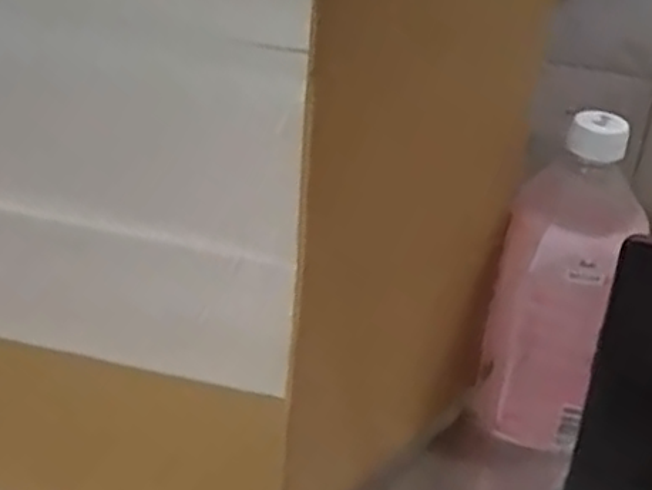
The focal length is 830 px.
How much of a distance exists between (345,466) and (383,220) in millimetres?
144

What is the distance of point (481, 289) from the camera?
47.8 cm

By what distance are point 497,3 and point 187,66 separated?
61.1cm

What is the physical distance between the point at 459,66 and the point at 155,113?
608 millimetres

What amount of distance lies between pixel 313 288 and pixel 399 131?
0.249 feet

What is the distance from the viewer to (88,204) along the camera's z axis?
2.864ft

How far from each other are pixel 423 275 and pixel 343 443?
0.308 feet

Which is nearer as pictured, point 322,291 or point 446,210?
point 322,291

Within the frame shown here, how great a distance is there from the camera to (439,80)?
35.9cm

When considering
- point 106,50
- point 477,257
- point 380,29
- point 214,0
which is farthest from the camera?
point 214,0

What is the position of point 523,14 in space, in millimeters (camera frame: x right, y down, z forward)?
(93, -108, 383)

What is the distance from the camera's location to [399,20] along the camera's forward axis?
326 mm

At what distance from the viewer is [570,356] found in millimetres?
463

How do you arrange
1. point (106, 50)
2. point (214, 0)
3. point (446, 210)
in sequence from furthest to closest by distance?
point (214, 0) → point (106, 50) → point (446, 210)

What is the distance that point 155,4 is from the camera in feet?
2.786

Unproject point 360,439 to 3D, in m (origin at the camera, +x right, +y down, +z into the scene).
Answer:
(0.018, 0.101, 0.435)

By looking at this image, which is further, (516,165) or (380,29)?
(516,165)

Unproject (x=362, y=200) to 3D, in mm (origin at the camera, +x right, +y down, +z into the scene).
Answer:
(16, -19, 353)

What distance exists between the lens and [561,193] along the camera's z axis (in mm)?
465

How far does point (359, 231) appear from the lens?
1.180ft

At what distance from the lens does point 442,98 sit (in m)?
0.364

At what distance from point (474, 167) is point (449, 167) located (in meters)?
0.021

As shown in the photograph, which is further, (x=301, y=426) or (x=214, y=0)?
(x=214, y=0)
